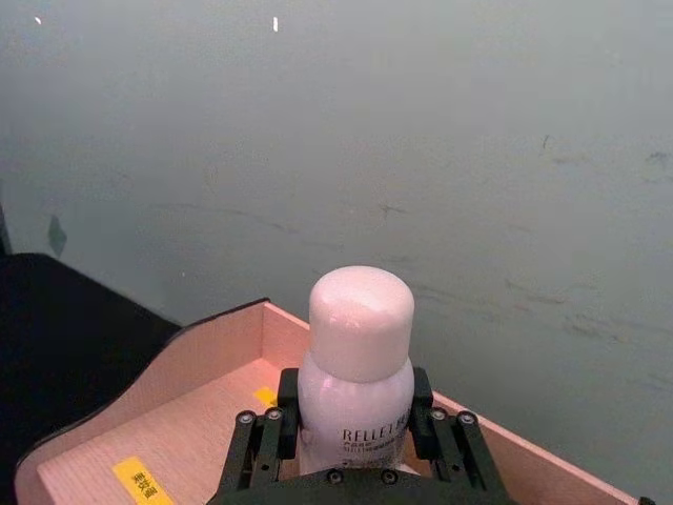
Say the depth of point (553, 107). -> 26.3 cm
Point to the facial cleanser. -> (355, 378)
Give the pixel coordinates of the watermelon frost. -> I can't see the watermelon frost here.
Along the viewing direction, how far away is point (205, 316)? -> 53.1 cm
